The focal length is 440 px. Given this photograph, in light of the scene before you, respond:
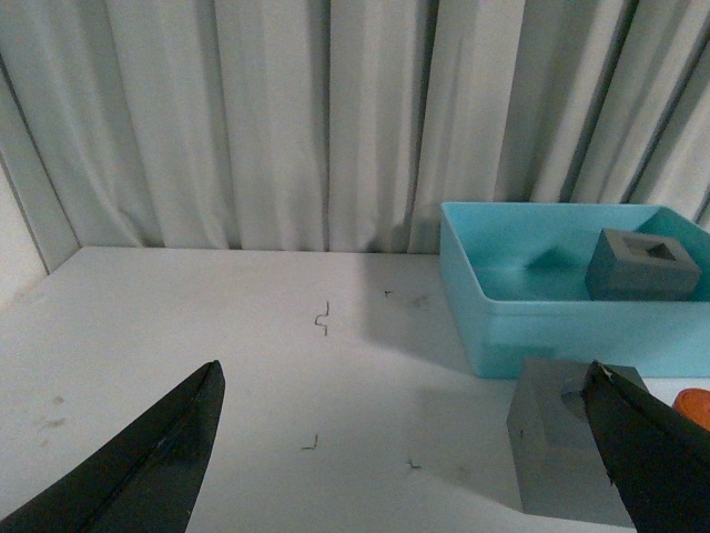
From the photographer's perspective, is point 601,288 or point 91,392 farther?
point 601,288

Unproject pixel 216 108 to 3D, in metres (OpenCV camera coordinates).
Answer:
(-0.176, -0.210, 0.562)

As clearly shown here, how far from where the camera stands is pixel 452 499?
34.5 centimetres

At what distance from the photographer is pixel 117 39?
0.50 m

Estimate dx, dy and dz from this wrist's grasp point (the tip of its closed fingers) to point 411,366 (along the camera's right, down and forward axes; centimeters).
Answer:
(5.1, 7.9, 37.0)

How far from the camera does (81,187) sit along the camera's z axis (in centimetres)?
61.7

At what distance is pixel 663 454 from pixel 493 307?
0.33 meters

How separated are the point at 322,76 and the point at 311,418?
1.297 feet

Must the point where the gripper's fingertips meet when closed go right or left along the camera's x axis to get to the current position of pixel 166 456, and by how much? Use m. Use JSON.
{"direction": "left", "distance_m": 0.041}

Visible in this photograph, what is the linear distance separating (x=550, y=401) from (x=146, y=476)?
1.047ft

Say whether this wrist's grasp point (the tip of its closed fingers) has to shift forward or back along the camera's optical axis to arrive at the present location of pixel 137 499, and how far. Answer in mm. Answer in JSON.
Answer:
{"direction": "back", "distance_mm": 34}

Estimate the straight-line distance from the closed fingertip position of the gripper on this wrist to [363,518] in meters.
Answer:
0.28

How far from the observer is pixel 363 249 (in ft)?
2.24

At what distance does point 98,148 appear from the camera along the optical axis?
589mm

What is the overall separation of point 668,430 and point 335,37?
0.52 metres

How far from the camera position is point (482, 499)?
345 mm

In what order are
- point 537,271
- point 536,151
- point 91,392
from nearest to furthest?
1. point 91,392
2. point 536,151
3. point 537,271

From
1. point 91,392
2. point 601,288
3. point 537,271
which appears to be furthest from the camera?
point 537,271

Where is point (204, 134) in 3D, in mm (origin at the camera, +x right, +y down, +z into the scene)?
(-196, -180, 576)

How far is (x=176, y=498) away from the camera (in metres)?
0.08

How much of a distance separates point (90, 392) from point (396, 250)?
1.435 ft

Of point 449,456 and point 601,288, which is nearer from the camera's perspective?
point 449,456

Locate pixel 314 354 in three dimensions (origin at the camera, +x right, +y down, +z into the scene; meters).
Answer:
(-0.044, 0.090, 0.488)

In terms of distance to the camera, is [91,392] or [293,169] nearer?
[91,392]

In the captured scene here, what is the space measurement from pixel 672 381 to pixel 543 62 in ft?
1.26

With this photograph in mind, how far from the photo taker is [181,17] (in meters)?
0.49

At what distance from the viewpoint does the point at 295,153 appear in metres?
0.59
